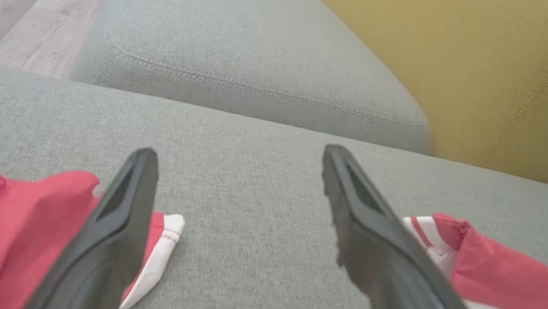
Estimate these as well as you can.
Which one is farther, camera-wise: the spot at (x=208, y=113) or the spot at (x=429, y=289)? the spot at (x=208, y=113)
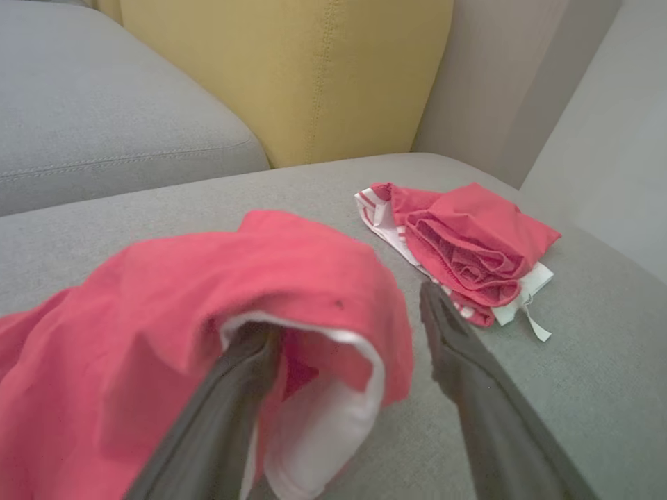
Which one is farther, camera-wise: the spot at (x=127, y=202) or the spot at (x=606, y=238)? the spot at (x=606, y=238)
